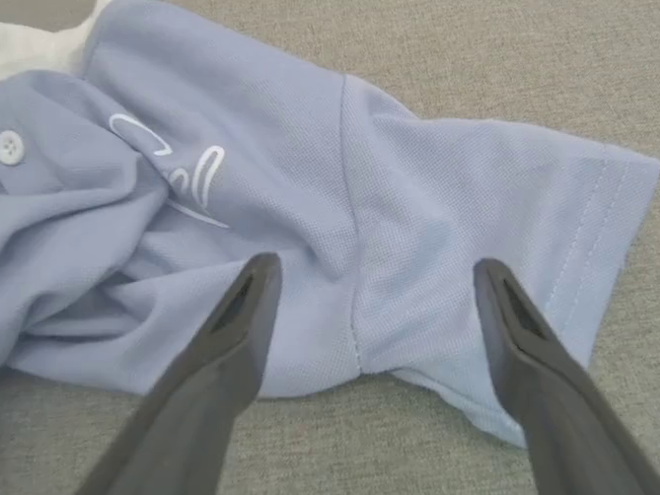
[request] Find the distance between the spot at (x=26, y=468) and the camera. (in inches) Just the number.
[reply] 6.4
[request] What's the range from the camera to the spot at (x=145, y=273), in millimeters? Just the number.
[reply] 177
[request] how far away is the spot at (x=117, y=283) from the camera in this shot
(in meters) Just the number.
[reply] 0.176
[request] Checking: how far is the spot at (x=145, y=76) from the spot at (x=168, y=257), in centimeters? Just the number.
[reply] 7.4
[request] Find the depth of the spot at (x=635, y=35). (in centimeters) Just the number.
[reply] 22.2
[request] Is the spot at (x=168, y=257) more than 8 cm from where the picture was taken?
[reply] yes
